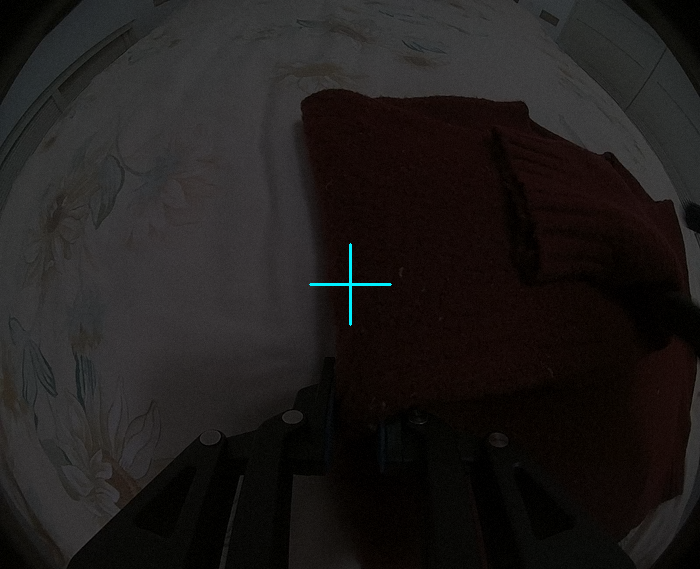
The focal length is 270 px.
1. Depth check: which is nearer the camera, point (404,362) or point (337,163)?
Weighing point (404,362) against point (337,163) for camera distance, the nearer is point (404,362).
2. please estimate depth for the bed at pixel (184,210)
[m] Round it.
The picture puts the bed at pixel (184,210) at a depth of 0.12 m.
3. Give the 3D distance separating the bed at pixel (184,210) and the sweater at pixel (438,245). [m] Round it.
The segment joining the bed at pixel (184,210) and the sweater at pixel (438,245) has a length of 0.13 m.
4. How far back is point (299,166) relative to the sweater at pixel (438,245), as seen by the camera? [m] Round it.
The distance from the camera to point (299,166) minus the distance to the sweater at pixel (438,245) comes out to 0.03 m.
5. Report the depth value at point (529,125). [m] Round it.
The camera is separated from point (529,125) by 0.15 m.
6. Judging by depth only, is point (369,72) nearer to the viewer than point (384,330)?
no
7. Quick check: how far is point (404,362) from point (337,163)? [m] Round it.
From point (404,362) to point (337,163) it is 0.09 m.
